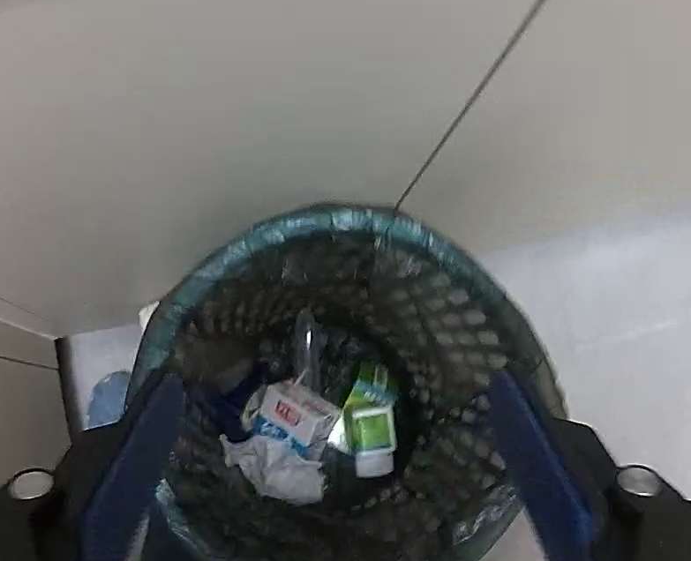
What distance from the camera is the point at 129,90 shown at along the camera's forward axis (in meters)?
0.21

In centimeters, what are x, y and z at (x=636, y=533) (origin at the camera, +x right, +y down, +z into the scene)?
(4.2, 3.7, 6.4)

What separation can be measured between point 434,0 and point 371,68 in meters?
0.05

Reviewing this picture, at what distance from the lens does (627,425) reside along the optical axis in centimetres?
86.3

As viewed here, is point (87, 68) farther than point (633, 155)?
No

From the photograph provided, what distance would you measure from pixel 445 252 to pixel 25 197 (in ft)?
0.91

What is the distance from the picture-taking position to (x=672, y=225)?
0.96 m

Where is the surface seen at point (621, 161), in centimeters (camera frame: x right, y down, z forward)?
(26.9, -11.2, 47.3)

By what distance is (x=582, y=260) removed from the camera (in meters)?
0.91

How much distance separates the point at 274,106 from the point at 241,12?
7.7cm

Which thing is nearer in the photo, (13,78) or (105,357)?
(13,78)

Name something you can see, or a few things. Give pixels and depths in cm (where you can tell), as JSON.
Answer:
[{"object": "blue-and-white carton", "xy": [295, 416], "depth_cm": 50.2}, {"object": "crumpled white tissue", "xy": [281, 464], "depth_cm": 50.0}, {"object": "green carton", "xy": [369, 419], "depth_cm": 51.3}, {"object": "dark mesh trash bin", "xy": [197, 283]}]

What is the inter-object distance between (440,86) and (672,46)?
0.15 meters

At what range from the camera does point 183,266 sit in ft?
1.64

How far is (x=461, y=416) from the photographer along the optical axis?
0.43 metres

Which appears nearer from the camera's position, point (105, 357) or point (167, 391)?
point (167, 391)

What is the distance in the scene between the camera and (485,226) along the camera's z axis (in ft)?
1.99

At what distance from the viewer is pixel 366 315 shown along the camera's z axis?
50.2cm
